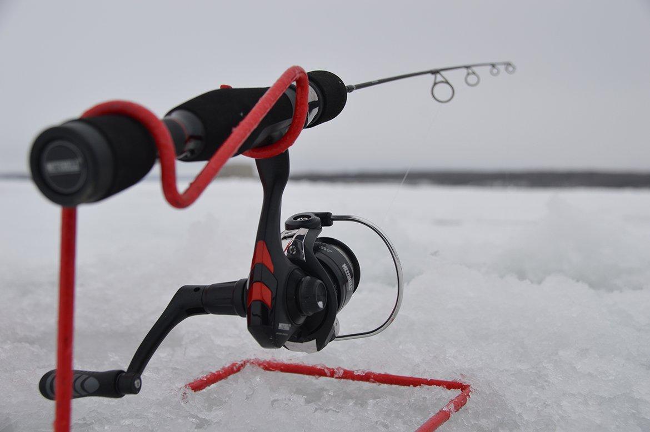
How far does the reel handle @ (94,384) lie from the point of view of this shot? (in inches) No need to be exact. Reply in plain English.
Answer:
It's 15 inches away.
